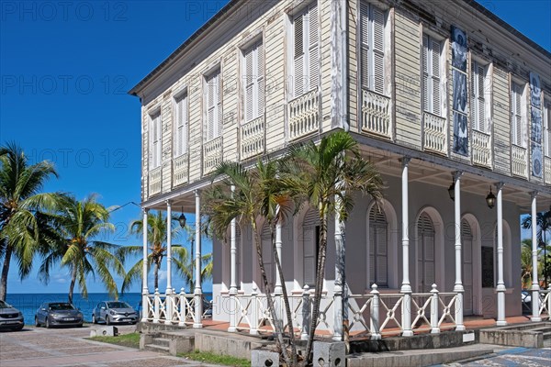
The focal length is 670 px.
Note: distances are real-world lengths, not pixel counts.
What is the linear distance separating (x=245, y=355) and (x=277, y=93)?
6.51 metres

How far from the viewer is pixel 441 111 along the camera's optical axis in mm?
17609

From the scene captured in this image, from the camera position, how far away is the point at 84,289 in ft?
116

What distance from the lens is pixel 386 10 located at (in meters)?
16.1

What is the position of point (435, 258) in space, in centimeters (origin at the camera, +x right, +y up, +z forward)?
(469, -219, 1967)

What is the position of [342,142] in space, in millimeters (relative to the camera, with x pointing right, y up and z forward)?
(1225, 741, 12195)

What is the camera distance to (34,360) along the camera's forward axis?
16641 millimetres

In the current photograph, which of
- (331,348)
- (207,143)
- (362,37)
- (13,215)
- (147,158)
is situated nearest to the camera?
(331,348)

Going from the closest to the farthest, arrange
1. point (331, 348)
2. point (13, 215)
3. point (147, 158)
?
point (331, 348)
point (147, 158)
point (13, 215)

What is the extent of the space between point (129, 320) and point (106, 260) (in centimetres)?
510

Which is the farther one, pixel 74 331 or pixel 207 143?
pixel 74 331

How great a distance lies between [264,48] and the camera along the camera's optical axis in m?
17.6

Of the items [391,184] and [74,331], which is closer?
[391,184]

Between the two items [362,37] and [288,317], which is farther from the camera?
[362,37]

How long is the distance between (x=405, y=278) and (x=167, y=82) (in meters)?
12.1

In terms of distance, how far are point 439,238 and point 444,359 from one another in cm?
615

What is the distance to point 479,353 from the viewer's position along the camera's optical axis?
14.9 meters

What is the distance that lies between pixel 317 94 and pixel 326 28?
1.49 metres

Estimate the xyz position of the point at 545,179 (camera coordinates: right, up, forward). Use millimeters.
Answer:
(8857, 135, 22016)

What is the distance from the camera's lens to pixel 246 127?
18.3m

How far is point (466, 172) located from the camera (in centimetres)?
1809

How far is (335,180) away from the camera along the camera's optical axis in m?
12.4

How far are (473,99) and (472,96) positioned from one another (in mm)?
95
